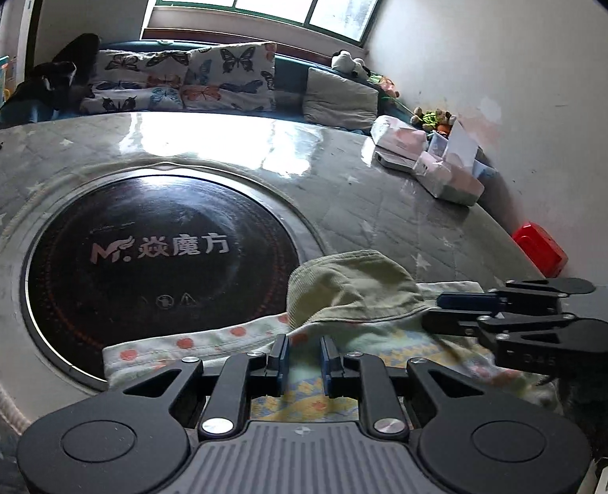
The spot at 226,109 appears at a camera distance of 153 centimeters.
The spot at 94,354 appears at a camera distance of 13 centimeters.
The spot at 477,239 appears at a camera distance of 41 centimeters.
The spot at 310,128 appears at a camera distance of 55 centimeters.
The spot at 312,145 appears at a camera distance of 47 centimeters.
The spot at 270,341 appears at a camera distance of 17 centimeters.
